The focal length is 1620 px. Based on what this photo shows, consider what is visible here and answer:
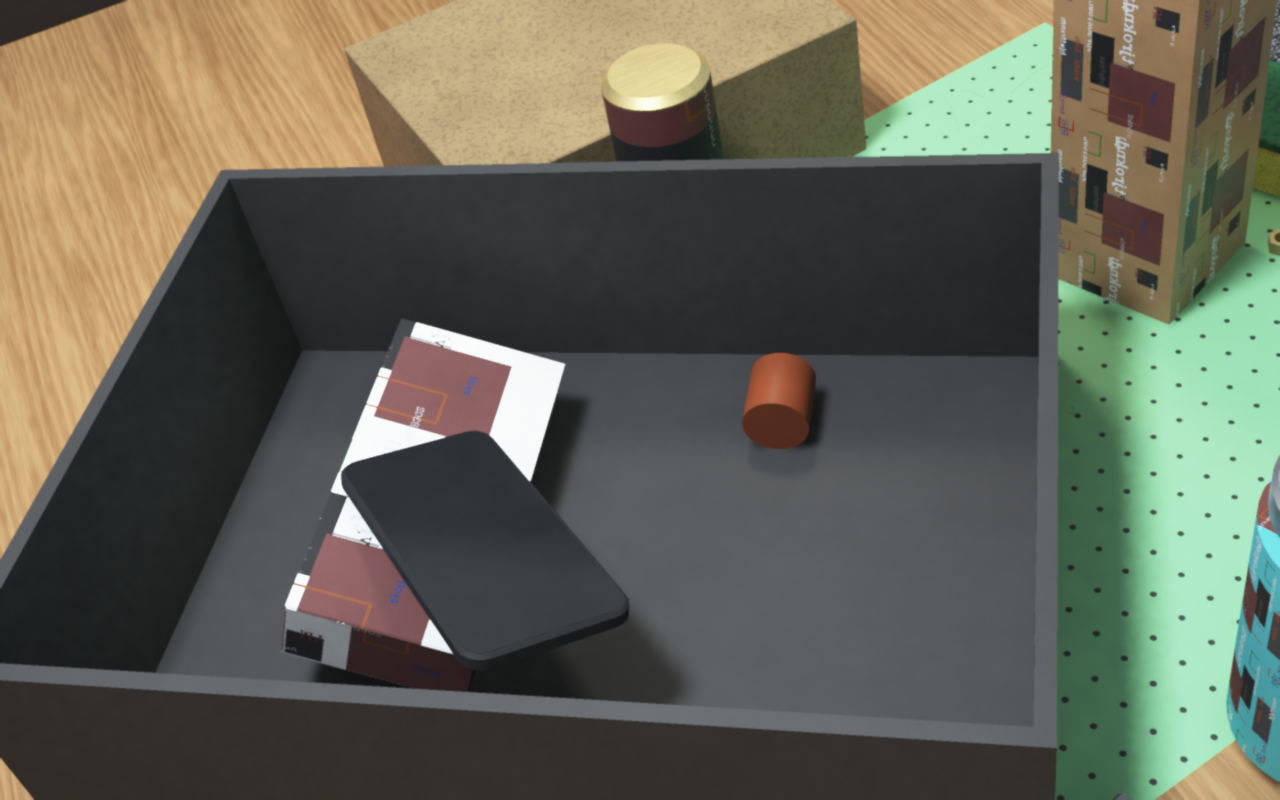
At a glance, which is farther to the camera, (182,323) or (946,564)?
(182,323)

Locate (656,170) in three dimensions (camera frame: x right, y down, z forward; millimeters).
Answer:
(8, -105, 740)

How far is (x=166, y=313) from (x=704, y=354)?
0.26 metres

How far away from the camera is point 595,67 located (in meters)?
0.87

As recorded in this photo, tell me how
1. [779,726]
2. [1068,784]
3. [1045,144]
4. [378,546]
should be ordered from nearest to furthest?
[779,726] → [1068,784] → [378,546] → [1045,144]

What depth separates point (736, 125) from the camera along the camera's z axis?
0.86 meters

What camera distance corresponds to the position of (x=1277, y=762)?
59.6 cm

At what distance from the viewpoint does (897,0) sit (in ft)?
3.36

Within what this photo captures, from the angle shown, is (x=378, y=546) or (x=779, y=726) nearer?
(x=779, y=726)

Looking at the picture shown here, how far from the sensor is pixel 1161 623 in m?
0.67

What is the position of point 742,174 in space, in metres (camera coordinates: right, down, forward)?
(0.046, -0.102, 0.733)

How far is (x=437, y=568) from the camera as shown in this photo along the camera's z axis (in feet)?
2.11

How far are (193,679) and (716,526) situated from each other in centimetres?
25.7

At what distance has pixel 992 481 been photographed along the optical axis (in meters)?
0.73

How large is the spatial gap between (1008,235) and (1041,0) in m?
0.33

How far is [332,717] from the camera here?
0.56 metres

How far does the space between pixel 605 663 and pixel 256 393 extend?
0.25 metres
